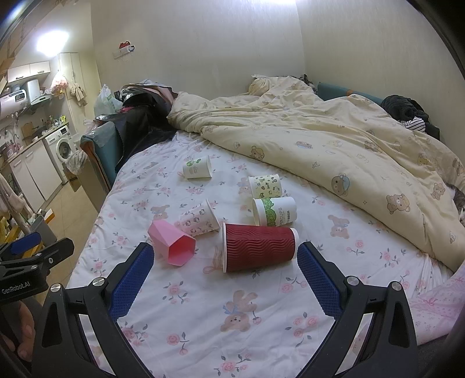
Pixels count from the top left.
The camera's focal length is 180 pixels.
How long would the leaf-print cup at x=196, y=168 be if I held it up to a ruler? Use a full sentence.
Along its longest axis, the leaf-print cup at x=196, y=168 measures 8.9 cm.
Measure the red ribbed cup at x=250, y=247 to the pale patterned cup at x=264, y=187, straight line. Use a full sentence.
Going straight from the red ribbed cup at x=250, y=247 to the pale patterned cup at x=264, y=187 covers 17.1 cm.
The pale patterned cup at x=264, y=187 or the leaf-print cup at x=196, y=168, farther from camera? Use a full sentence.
In this photo, of the pale patterned cup at x=264, y=187 and the leaf-print cup at x=196, y=168, the more distant one is the leaf-print cup.
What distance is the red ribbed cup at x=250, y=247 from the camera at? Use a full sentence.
The depth at the red ribbed cup at x=250, y=247 is 26.4 cm.
